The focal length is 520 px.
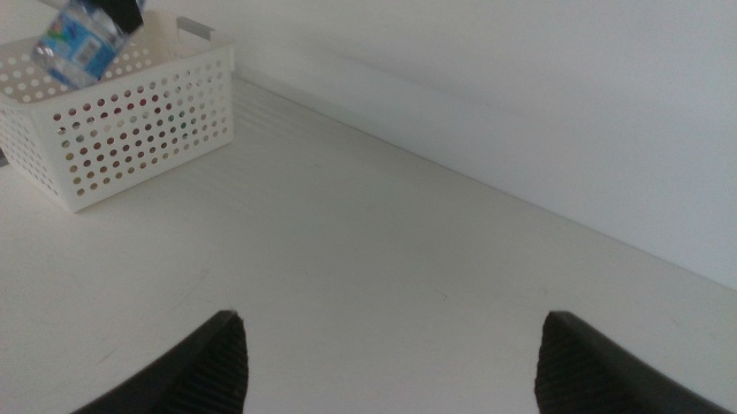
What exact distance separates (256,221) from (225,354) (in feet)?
1.672

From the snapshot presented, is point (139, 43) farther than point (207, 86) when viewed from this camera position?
Yes

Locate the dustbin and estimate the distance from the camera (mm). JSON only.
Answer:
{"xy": [127, 127], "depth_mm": 588}

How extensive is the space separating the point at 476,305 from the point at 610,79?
10.41 inches

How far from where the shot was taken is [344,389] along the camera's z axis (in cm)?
43.2

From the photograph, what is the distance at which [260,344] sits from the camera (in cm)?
46.3

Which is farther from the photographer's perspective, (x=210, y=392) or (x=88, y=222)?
(x=88, y=222)

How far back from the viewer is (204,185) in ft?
2.148

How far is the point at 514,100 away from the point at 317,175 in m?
0.263

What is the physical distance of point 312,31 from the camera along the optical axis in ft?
2.470

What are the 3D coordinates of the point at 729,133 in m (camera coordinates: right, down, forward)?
(0.341, -0.070, 0.481)

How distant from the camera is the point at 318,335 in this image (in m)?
0.475

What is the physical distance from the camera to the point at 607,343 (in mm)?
99

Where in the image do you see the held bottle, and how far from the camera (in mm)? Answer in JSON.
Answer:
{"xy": [78, 37], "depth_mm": 512}

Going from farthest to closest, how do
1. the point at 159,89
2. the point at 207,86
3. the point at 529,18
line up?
the point at 207,86
the point at 159,89
the point at 529,18

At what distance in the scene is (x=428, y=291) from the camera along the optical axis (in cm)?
52.8

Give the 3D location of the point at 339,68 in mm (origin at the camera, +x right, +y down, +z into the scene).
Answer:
(-32, -207, 759)

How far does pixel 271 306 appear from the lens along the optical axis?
0.500 m

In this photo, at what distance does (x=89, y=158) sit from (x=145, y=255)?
0.127m
